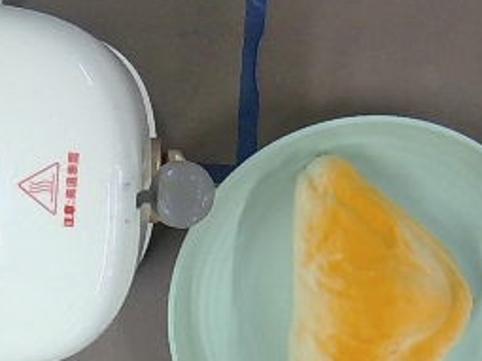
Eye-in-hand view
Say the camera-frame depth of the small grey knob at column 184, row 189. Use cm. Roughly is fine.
The camera is separated from the small grey knob at column 184, row 189 by 32 centimetres.

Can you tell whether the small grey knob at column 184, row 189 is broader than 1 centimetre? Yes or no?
yes

